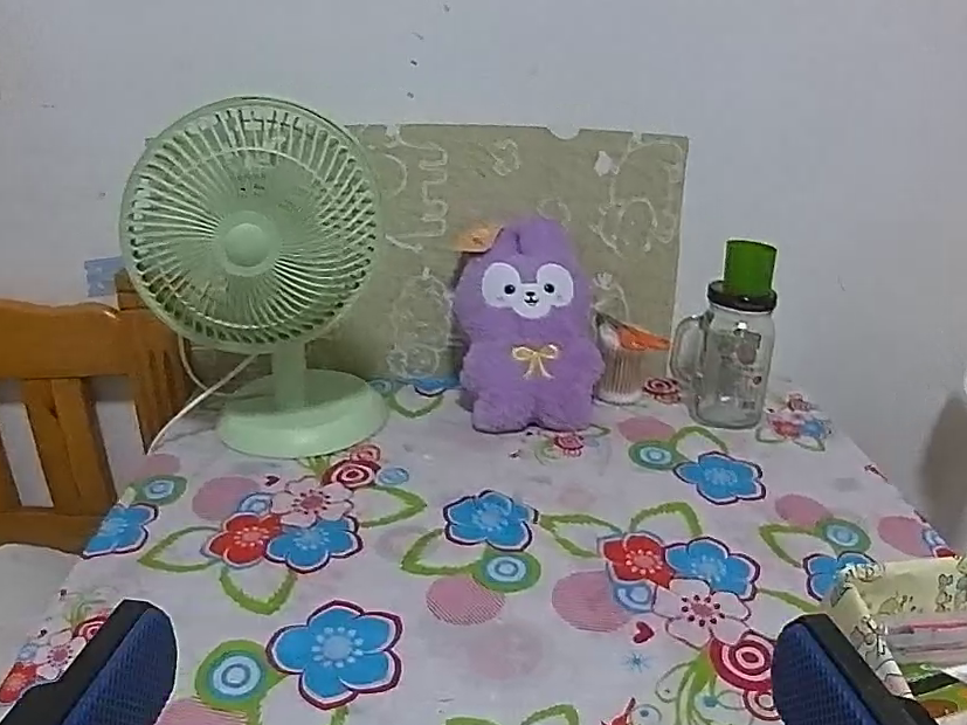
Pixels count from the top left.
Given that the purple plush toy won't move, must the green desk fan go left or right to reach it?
right
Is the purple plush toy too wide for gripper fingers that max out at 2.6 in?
yep
